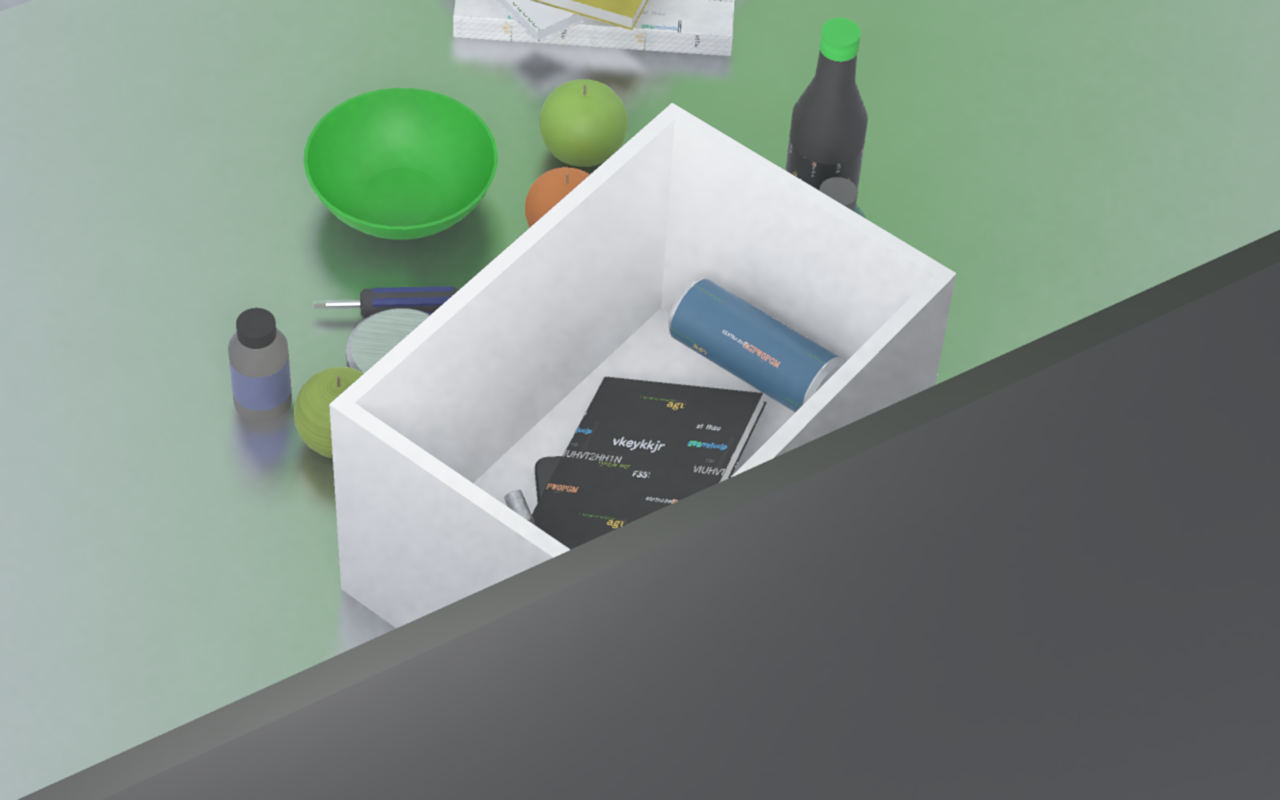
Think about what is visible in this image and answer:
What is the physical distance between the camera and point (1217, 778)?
227.6cm

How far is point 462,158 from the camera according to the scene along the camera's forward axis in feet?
8.073

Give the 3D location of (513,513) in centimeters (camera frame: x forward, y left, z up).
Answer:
(198.6, 8.4, -7.6)

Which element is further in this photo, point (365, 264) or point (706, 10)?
point (706, 10)

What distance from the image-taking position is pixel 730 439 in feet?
7.296

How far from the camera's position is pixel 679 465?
2.223m

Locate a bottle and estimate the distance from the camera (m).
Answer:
(259, 367), 2.252 m

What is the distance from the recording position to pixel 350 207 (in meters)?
2.437

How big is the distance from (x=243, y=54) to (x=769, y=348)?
23.80 inches

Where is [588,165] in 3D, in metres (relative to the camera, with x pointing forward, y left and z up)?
(2.466, 0.043, 0.194)

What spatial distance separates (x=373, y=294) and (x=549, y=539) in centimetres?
44.8

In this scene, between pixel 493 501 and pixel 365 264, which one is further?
pixel 365 264

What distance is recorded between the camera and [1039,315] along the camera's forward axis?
2.405 meters

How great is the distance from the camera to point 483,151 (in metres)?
2.442

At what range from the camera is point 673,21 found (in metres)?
2.563

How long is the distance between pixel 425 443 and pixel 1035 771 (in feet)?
1.629

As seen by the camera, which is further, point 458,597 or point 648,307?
point 648,307

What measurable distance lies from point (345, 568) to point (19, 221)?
46.2 cm

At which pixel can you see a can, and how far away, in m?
(751, 344), 2.228 m
